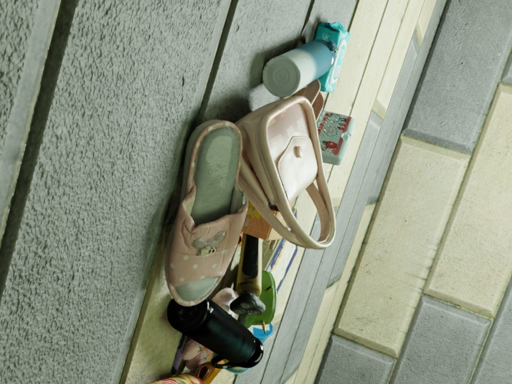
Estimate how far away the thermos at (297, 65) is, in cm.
110.2
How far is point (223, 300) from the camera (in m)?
1.145
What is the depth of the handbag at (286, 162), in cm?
99.3
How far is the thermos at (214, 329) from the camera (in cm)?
107.2
